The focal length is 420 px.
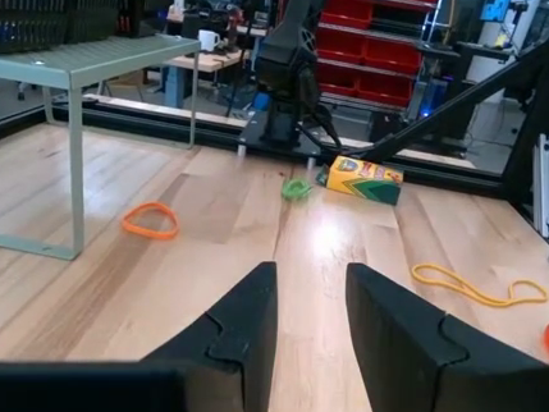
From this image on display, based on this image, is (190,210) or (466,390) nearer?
(466,390)

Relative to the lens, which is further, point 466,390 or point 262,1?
point 262,1

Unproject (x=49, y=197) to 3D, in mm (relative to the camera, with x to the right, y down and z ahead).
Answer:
(-234, -9, 429)

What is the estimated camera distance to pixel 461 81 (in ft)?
11.458

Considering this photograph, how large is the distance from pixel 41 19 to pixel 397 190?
422 millimetres

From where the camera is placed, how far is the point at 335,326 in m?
0.317

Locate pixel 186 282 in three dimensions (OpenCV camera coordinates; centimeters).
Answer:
(-7.2, 6.2, 33.8)

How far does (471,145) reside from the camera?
3.518m

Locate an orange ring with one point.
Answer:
[150,219]

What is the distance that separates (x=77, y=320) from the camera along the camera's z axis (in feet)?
0.929

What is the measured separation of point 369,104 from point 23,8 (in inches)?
145.28

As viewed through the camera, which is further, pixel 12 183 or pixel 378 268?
pixel 12 183

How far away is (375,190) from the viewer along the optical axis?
0.546 metres

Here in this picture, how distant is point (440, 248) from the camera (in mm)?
457

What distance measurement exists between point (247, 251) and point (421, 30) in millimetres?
3778

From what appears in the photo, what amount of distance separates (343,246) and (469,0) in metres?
3.837

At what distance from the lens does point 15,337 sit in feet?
0.863

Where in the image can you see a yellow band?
(492, 301)

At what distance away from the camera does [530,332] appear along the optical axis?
34.6 centimetres
